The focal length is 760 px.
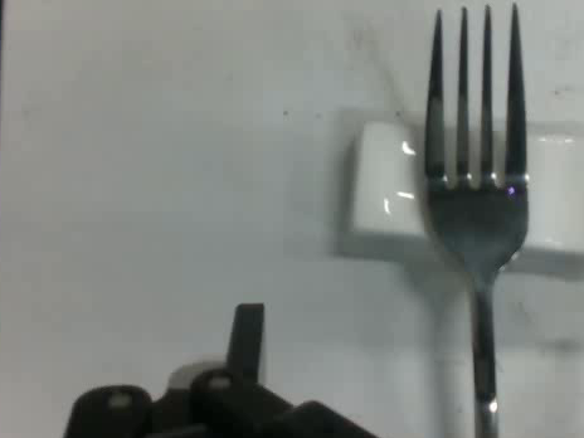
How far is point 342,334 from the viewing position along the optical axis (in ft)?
0.736

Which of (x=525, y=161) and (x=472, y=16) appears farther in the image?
(x=472, y=16)

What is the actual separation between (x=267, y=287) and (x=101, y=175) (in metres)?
0.063

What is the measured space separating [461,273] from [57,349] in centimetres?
12.4

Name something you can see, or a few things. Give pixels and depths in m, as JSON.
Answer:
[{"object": "fork", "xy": [478, 222], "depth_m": 0.207}]

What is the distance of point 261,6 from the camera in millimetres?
236

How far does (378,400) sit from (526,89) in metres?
0.100

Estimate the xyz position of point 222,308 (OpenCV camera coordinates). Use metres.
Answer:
(-0.021, 0.027, 0.230)

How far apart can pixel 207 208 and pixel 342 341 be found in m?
0.057

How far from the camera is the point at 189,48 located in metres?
0.238

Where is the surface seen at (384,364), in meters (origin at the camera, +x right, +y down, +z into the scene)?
(0.027, 0.042, 0.222)

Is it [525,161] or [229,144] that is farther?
[229,144]

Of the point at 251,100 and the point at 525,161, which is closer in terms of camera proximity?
the point at 525,161

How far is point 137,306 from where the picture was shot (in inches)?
9.20

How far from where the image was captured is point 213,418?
0.406 ft

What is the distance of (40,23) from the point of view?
0.247 metres

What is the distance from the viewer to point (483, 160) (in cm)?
20.8

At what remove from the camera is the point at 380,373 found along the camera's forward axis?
0.728ft
